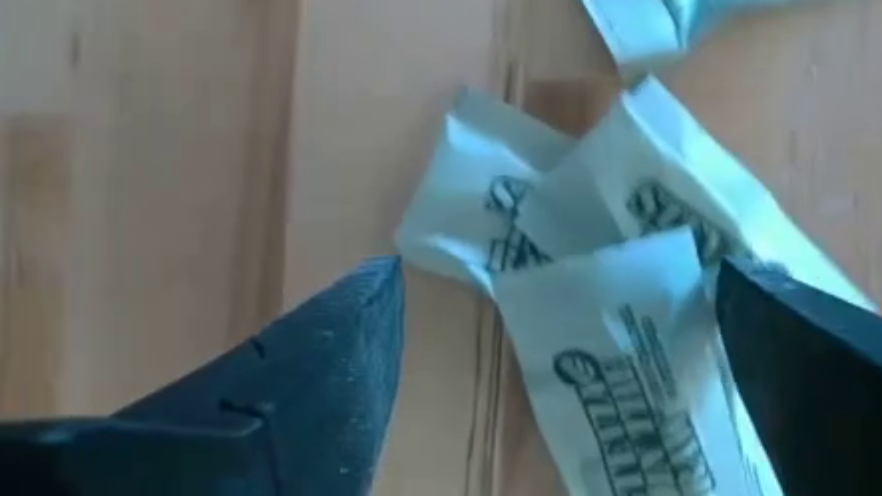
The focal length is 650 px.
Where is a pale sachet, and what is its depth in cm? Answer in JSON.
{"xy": [460, 240], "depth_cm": 12.0}
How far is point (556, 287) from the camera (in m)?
0.114
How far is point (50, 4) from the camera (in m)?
0.127
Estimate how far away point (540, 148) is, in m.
0.119
